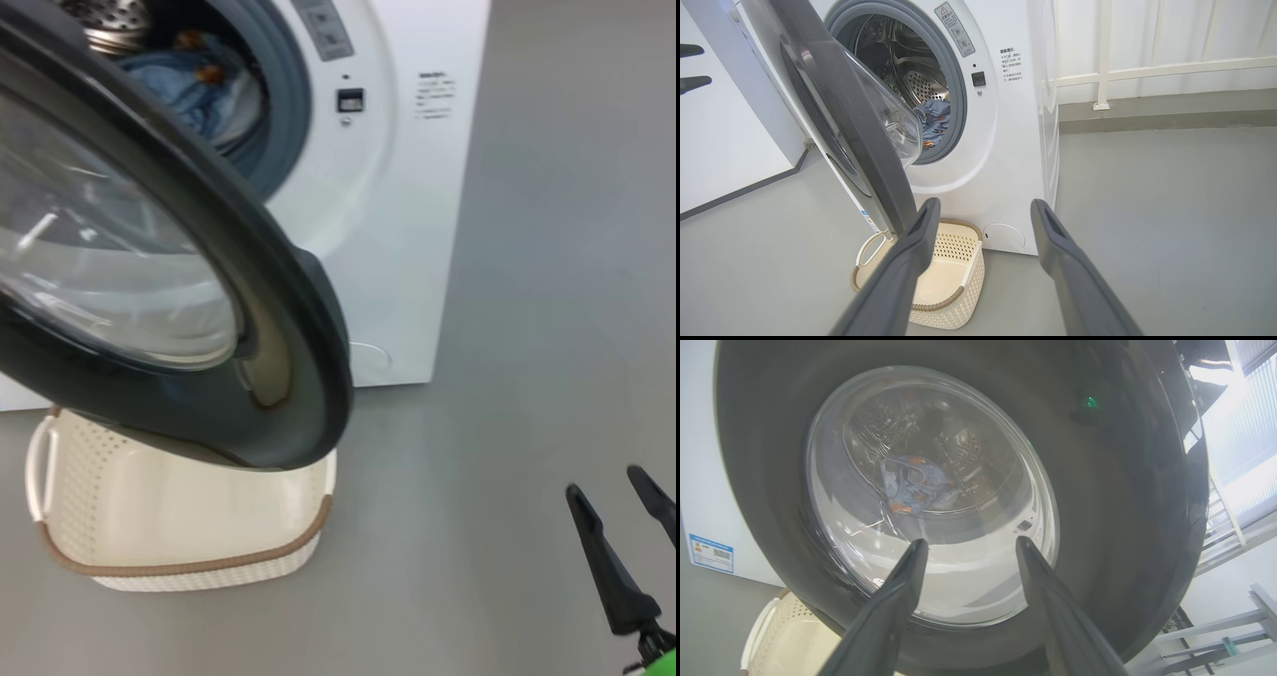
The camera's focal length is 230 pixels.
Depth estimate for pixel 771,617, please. About 13.8 inches
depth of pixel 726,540 About 13.3 inches
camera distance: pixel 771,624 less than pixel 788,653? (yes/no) Yes
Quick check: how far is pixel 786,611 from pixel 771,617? About 2.0 inches
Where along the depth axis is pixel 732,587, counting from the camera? About 16.9 inches
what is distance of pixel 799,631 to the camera About 18.0 inches
